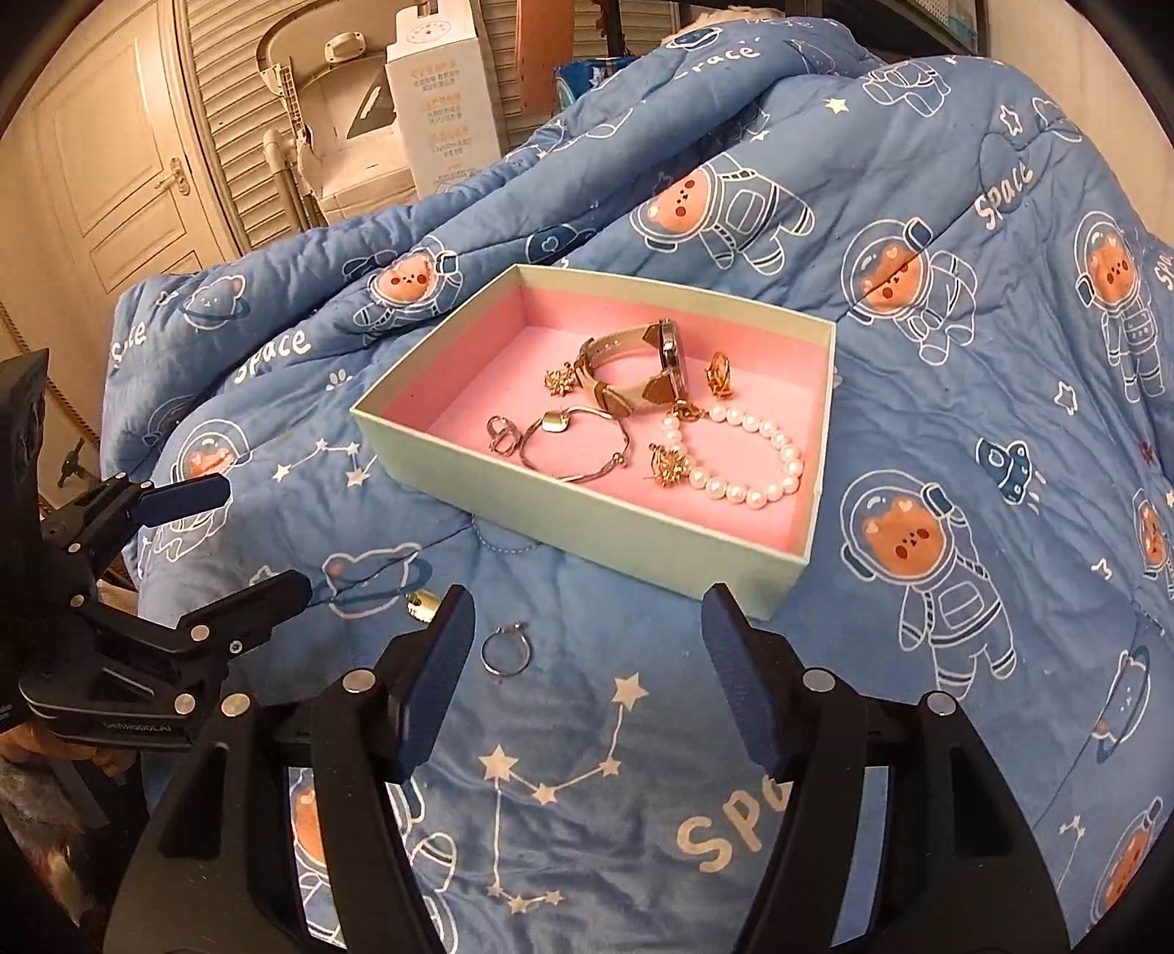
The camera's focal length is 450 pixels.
**Question:** What's the actual width across the watch (cm)? Reply in plain English.
**Answer:** The estimated width of the watch is 5.7 centimetres.

**Question:** Along the viewing direction, how far away is the watch (cm)? Reply in plain English.
**Answer:** The camera is separated from the watch by 22.2 centimetres.

**Question:** Which of these is closer to the viewer: the blue quilt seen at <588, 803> or the gold snowflake charm seen at <670, 465>? Reply in plain English.
**Answer:** Comparing how far the blue quilt and the gold snowflake charm seen at <670, 465> are from the camera, the nearer is the blue quilt.

